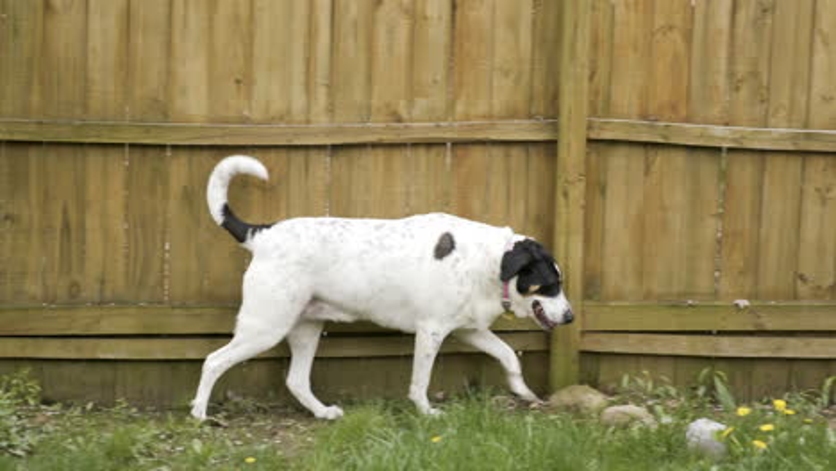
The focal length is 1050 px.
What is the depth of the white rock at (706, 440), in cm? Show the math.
Endpoints: (686, 428), (726, 428)
Physical size: about 16.4 cm
Size in pixels = 726 - 686 = 40 px
Distance = focal length * physical size / size in pixels = 1050 * 16.4 / 40 = 430.5 cm
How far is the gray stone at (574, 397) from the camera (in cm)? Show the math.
Endpoints: (551, 394), (609, 403)
Physical size: about 30.8 cm
Size in pixels = sqrt((609 - 551)^2 + (403 - 394)^2) = 59 px
Distance = focal length * physical size / size in pixels = 1050 * 30.8 / 59 = 548.1 cm
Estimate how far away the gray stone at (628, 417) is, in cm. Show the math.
Endpoints: (600, 414), (654, 417)
Physical size: about 25.9 cm
Size in pixels = sqrt((654 - 600)^2 + (417 - 414)^2) = 54 px
Distance = focal length * physical size / size in pixels = 1050 * 25.9 / 54 = 503.6 cm
